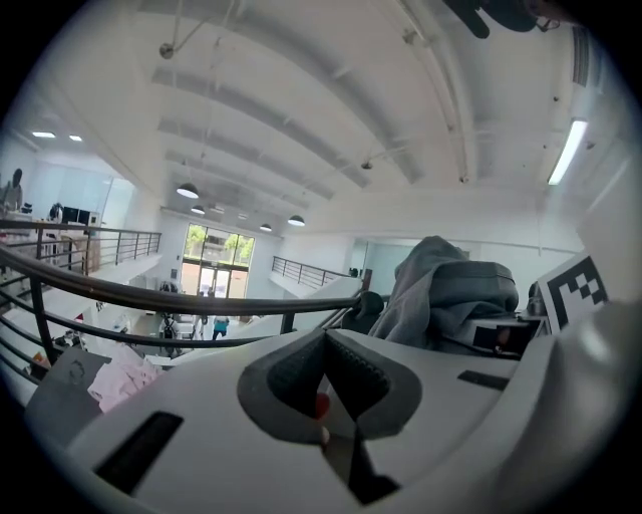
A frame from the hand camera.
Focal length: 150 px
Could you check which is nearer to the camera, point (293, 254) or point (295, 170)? point (295, 170)
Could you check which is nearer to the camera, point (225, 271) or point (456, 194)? point (456, 194)
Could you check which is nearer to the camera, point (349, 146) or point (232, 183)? point (349, 146)
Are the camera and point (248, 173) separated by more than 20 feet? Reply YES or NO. NO
